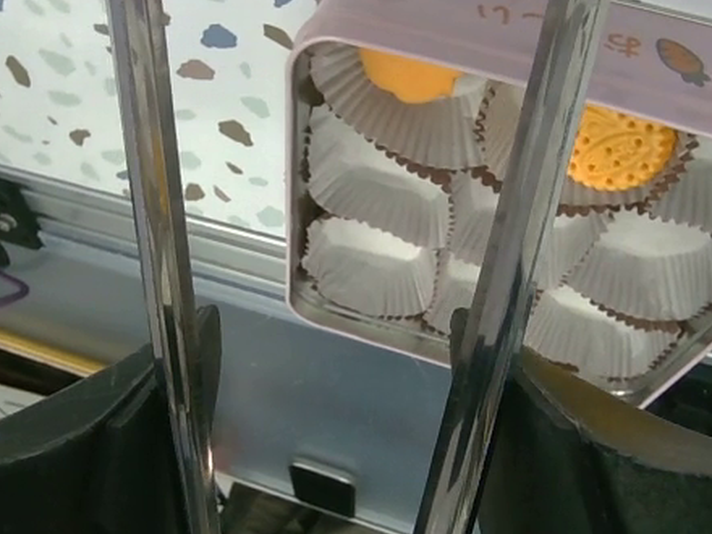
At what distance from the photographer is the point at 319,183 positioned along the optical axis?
29.8cm

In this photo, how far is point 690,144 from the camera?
21.0cm

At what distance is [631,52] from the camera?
19.6cm

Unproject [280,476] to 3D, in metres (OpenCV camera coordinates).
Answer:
(-0.092, 0.254, 0.777)

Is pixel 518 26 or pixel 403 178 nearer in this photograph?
pixel 518 26

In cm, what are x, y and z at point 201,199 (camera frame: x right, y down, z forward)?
(-9.3, -4.0, 38.0)

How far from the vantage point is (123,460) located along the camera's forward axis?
8.0cm

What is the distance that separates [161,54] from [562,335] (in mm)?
282

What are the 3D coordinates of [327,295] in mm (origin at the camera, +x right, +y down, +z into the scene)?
(-15, 15, 344)

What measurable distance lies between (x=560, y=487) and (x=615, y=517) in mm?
15

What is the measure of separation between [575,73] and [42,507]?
0.260ft

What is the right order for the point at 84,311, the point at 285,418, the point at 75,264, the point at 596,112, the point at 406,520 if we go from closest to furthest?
the point at 596,112 < the point at 75,264 < the point at 84,311 < the point at 285,418 < the point at 406,520

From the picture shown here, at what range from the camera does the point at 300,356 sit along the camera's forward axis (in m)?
0.50

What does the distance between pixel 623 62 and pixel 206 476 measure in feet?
0.54

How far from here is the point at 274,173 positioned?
1.117 ft

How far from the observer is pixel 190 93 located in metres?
0.31

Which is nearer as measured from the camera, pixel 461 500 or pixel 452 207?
pixel 461 500

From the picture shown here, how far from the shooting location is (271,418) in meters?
0.62

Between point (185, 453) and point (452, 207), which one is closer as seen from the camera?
point (185, 453)

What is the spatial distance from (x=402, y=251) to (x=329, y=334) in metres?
0.14

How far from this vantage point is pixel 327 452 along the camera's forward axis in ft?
2.14

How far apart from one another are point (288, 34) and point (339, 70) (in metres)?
0.04

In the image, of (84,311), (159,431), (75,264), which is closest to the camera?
(159,431)
